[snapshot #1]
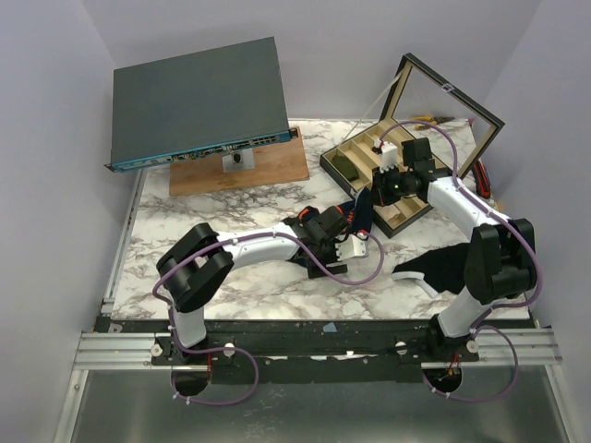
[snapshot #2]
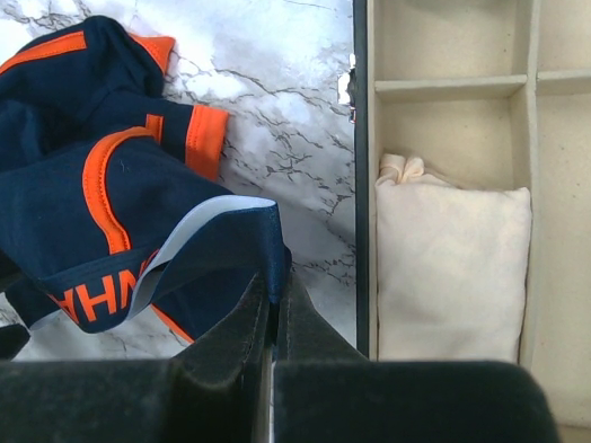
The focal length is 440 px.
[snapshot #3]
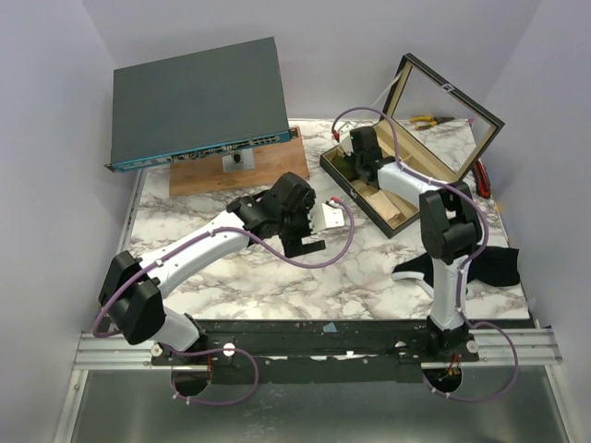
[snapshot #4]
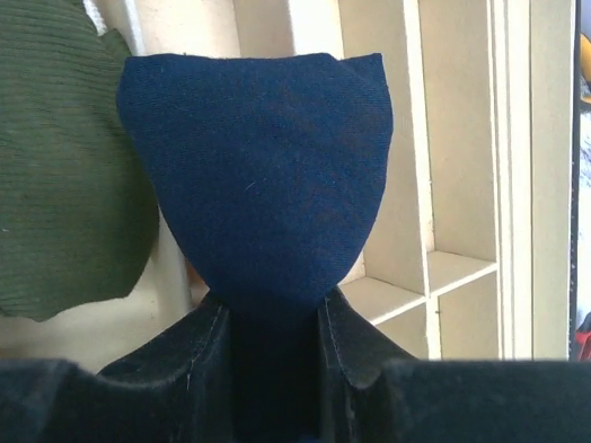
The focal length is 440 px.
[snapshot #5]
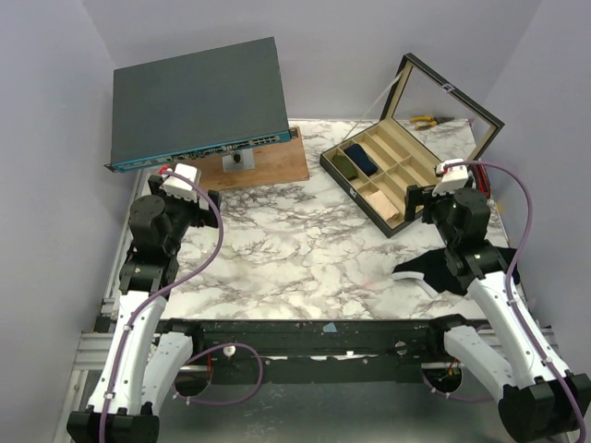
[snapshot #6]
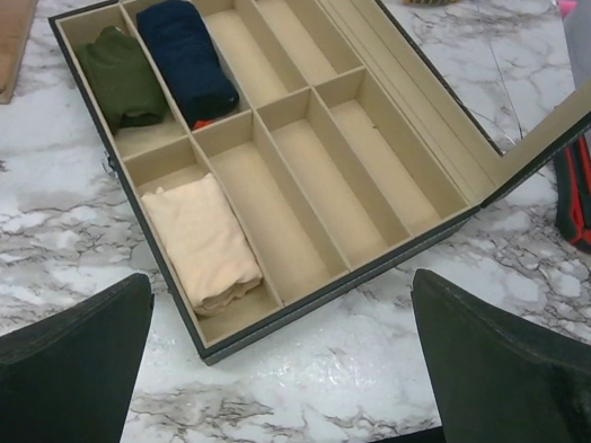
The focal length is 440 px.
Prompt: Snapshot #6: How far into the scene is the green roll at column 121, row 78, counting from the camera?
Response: 379 millimetres

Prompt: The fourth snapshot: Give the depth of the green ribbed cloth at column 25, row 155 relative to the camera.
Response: 118 millimetres

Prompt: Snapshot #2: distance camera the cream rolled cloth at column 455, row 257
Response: 173 millimetres

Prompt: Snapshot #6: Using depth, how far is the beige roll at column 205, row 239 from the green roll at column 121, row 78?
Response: 168 millimetres

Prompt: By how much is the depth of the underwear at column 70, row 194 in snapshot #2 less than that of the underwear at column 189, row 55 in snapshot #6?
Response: 208 millimetres

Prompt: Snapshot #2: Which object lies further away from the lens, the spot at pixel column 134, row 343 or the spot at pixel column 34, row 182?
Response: The spot at pixel column 134, row 343

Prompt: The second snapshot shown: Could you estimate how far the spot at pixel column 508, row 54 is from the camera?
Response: 199 millimetres

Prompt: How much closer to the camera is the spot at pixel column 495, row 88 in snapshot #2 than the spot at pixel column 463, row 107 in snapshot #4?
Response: 67 millimetres

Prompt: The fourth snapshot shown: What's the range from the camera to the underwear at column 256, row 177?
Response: 104 millimetres

